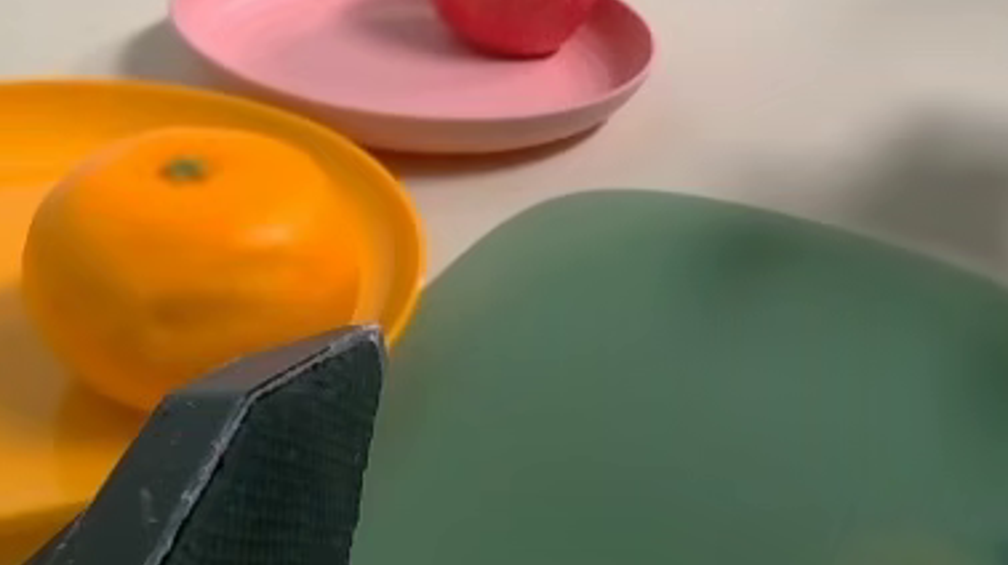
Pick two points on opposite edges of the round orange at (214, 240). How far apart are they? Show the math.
Actual size ~ 7.1 cm
Edge pixels: (33, 317), (333, 190)
Apparent size = sqrt((333 - 33)**2 + (317 - 190)**2) = 326 px
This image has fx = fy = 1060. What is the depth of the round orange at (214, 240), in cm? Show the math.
Depth = focal length * actual size / apparent size = 1060 * 7.1 / 326 = 23.1 cm
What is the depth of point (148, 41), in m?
0.435
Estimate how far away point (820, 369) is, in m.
0.303
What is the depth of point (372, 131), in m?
0.361
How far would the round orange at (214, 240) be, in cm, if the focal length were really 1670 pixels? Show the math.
Depth = focal length * actual size / apparent size = 1670 * 7.1 / 326 = 36.4 cm
